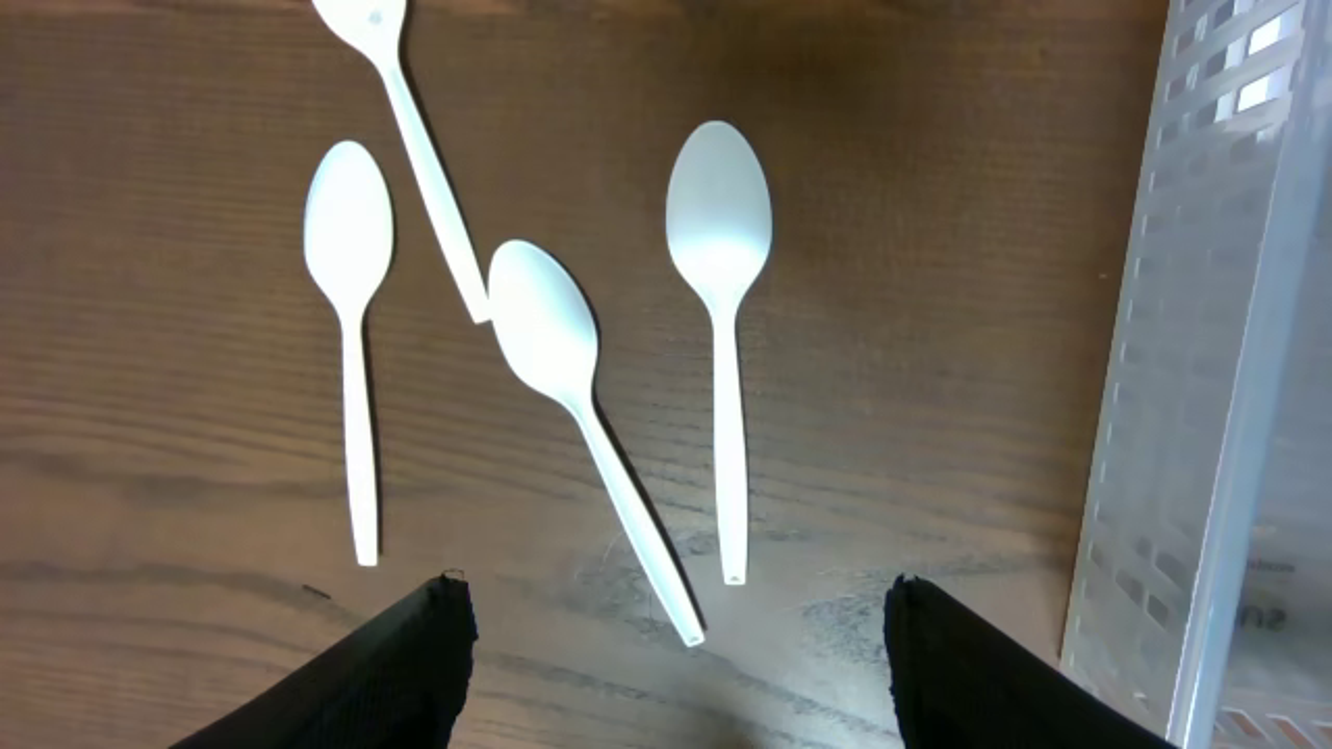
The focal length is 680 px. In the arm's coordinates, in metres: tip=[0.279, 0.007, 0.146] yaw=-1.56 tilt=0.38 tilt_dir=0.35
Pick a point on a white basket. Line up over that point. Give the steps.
White basket: at (1210, 487)
Where the gripper would land: (725, 427)
Offset right in the picture ≈ 0.115 m
Offset up in the picture ≈ 0.004 m
Picture right, in the arm's axes = (cos(yaw), sin(yaw)) = (cos(-1.56), sin(-1.56)) = (0.011, -1.000)
Picture up, in the arm's axes = (-sin(yaw), cos(yaw)) = (1.000, 0.011)
Move = offset right × picture right + offset up × picture up = 0.115 × (0.011, -1.000) + 0.004 × (1.000, 0.011) = (0.005, -0.115) m
Target = tip + move = (0.279, 0.007) + (0.005, -0.115) = (0.284, -0.108) m
Length of the move = √(0.005² + (-0.115)²) = 0.115 m
Lined up to begin with (within 0.02 m)? 0.115 ≥ 0.02, so no
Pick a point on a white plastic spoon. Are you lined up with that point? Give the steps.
White plastic spoon: at (348, 209)
Where the gripper would land: (725, 427)
Offset right in the picture ≈ -0.147 m
Offset up in the picture ≈ 0.082 m
Picture right, in the arm's axes = (cos(yaw), sin(yaw)) = (cos(-1.56), sin(-1.56)) = (0.011, -1.000)
Picture up, in the arm's axes = (-sin(yaw), cos(yaw)) = (1.000, 0.011)
Move = offset right × picture right + offset up × picture up = -0.147 × (0.011, -1.000) + 0.082 × (1.000, 0.011) = (0.080, 0.148) m
Target = tip + move = (0.279, 0.007) + (0.080, 0.148) = (0.359, 0.155) m
Length of the move = √(0.080² + 0.148²) = 0.168 m
Lined up (within 0.02 m)? 0.168 ≥ 0.02, so no
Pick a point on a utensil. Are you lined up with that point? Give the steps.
Utensil: at (719, 204)
Where the gripper would land: (725, 427)
Offset right in the picture ≈ -0.003 m
Offset up in the picture ≈ 0.081 m
Picture right, in the arm's axes = (cos(yaw), sin(yaw)) = (cos(-1.56), sin(-1.56)) = (0.011, -1.000)
Picture up, in the arm's axes = (-sin(yaw), cos(yaw)) = (1.000, 0.011)
Move = offset right × picture right + offset up × picture up = -0.003 × (0.011, -1.000) + 0.081 × (1.000, 0.011) = (0.081, 0.004) m
Target = tip + move = (0.279, 0.007) + (0.081, 0.004) = (0.360, 0.011) m
Length of the move = √(0.081² + 0.004²) = 0.081 m
Lined up (within 0.02 m)? 0.081 ≥ 0.02, so no
